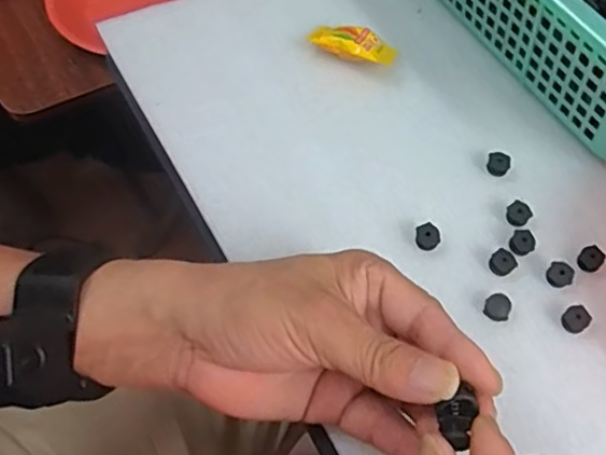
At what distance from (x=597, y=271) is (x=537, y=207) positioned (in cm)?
5.0

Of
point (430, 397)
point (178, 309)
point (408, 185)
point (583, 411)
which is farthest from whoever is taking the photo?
point (408, 185)

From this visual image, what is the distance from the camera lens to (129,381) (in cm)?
30.8

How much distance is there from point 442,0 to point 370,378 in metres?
0.31

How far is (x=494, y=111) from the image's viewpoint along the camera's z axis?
0.40m

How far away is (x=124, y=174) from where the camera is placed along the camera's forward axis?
3.193 ft

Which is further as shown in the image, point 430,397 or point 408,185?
point 408,185

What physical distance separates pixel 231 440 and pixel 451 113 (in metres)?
0.29

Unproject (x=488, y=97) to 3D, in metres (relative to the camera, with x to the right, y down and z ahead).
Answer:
(0.124, -0.086, 0.402)

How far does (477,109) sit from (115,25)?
25.0 centimetres

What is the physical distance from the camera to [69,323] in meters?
0.29

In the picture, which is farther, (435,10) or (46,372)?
(435,10)

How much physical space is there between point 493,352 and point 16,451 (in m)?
0.33

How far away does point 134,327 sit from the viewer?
29.3 cm

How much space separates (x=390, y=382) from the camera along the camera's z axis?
0.808 ft

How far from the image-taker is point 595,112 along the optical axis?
1.147ft

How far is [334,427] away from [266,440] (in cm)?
21.9

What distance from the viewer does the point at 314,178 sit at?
1.235 feet

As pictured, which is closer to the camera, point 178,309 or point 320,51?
point 178,309

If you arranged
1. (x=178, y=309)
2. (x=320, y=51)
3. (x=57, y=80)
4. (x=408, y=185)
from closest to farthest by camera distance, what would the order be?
(x=178, y=309) < (x=408, y=185) < (x=320, y=51) < (x=57, y=80)

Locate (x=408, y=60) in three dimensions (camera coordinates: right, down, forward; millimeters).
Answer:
(73, -114, 416)

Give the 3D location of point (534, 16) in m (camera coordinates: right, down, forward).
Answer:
(0.136, -0.123, 0.349)

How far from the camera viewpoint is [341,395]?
29.1 centimetres
